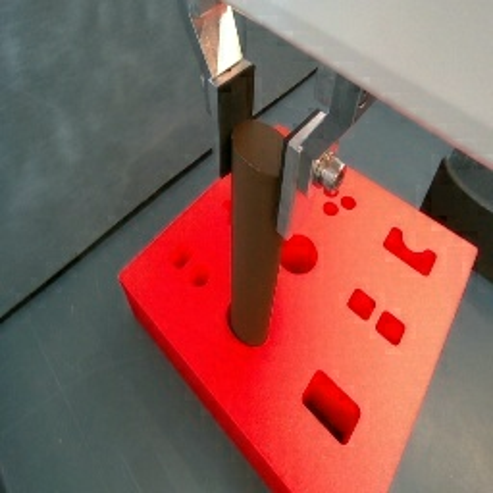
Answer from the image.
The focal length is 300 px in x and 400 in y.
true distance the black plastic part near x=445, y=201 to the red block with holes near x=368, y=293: 13.7 cm
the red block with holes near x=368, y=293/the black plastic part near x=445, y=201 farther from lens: The black plastic part
